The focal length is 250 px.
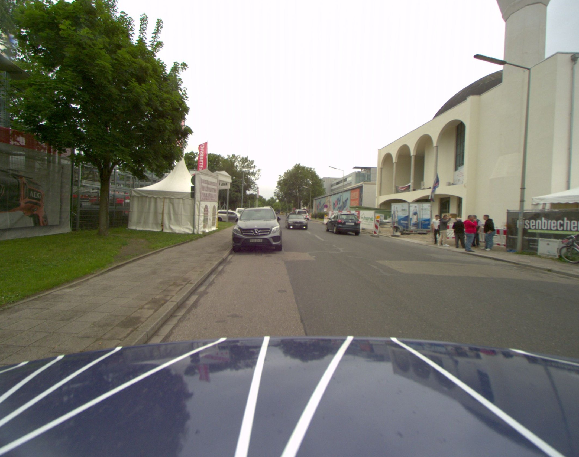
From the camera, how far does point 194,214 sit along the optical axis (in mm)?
13132

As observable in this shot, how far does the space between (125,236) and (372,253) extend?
11.4 metres

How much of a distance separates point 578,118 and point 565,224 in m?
11.0

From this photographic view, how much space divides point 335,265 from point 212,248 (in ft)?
17.0

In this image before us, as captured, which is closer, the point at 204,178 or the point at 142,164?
the point at 142,164

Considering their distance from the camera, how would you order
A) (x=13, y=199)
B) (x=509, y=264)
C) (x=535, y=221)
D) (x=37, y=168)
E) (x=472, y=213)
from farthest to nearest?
(x=472, y=213)
(x=535, y=221)
(x=509, y=264)
(x=37, y=168)
(x=13, y=199)

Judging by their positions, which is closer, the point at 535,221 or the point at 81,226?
the point at 81,226

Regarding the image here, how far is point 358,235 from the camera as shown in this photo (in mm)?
17942

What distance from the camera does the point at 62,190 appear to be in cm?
959

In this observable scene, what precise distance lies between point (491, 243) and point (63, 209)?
777 inches

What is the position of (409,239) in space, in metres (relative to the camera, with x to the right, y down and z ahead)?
(8.35, 0.72, 18.45)

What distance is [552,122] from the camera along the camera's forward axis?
16.4 metres

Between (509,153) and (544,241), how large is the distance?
11.0 m

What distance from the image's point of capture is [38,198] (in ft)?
27.9

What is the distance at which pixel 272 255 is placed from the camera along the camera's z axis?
9412mm

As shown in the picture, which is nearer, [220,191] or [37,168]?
[37,168]

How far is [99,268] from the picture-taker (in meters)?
5.69

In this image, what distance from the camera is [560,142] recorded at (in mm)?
16386

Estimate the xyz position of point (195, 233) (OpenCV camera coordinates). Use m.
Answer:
(-5.26, 0.26, 13.27)

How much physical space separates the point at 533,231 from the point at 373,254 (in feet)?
24.4

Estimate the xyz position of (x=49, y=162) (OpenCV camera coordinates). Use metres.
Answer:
(-9.56, -2.60, 8.80)

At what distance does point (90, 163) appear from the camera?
884 centimetres

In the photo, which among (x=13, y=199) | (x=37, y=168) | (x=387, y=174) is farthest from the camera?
(x=387, y=174)
